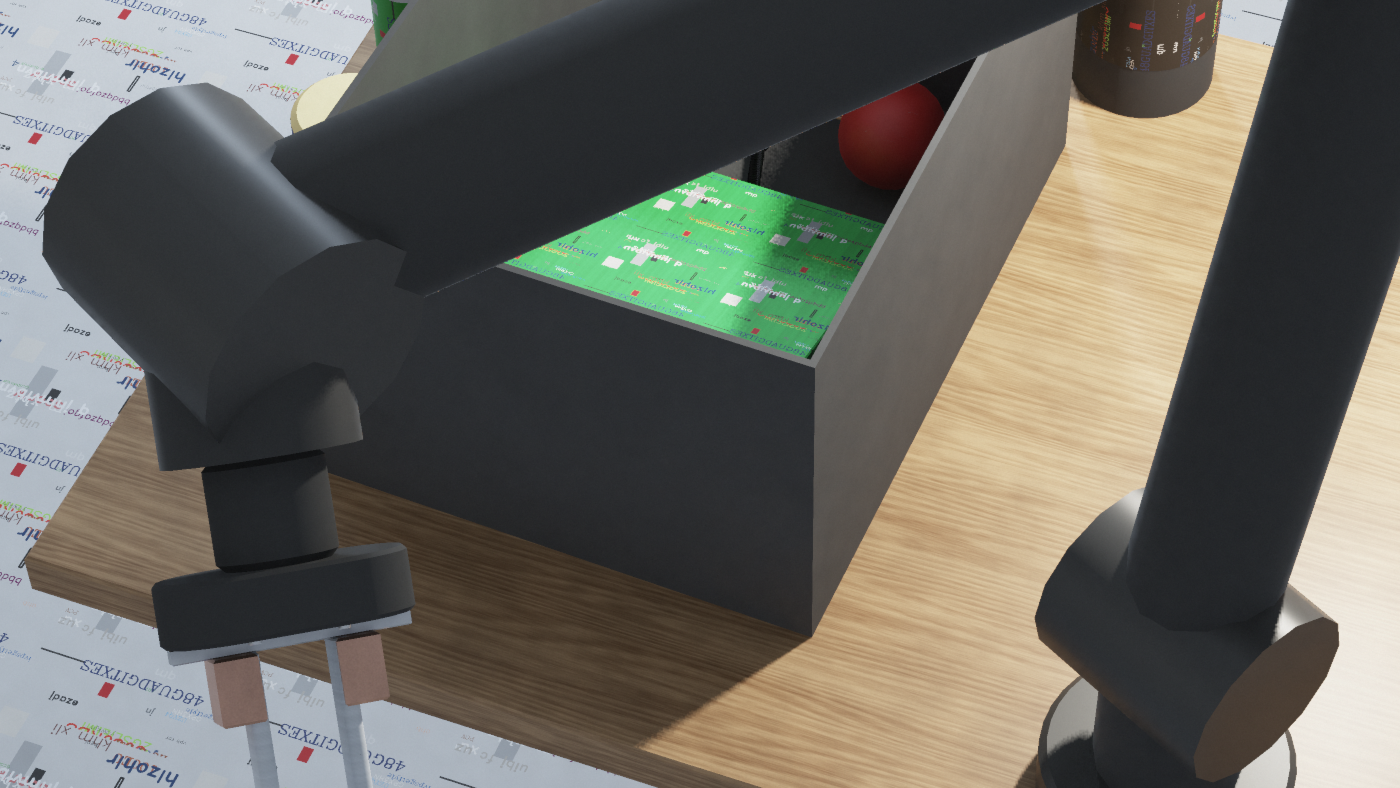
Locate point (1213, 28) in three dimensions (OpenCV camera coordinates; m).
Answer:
(0.307, -0.219, 2.044)

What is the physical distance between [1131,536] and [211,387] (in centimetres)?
55.4

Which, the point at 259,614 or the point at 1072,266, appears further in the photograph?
the point at 1072,266

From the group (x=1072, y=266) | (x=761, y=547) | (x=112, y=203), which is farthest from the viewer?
(x=1072, y=266)

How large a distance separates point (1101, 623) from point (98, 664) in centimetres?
122.7

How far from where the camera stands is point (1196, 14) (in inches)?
79.44

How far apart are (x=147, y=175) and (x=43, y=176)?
1792 mm

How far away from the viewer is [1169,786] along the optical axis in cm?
168.9

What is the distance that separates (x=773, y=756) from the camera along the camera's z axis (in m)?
1.776

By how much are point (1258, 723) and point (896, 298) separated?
298 mm

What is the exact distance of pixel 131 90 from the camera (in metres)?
3.069

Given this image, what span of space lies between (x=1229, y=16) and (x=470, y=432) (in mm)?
1467

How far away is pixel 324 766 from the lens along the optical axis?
101.96 inches

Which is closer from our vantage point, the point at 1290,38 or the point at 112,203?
the point at 112,203

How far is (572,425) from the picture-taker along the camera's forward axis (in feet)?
5.827

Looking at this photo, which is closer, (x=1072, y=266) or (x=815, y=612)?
(x=815, y=612)

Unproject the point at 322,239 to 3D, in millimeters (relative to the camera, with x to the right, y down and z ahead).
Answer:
(-136, -55, 1226)

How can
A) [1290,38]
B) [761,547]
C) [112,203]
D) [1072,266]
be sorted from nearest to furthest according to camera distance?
1. [112,203]
2. [1290,38]
3. [761,547]
4. [1072,266]

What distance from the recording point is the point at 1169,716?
1.609 meters

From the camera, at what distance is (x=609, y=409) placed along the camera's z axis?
5.750ft

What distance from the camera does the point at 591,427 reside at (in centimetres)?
177.0

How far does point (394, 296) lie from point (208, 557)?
63.3 centimetres

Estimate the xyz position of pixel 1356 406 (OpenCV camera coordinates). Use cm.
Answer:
(37.0, 0.7, 192.3)
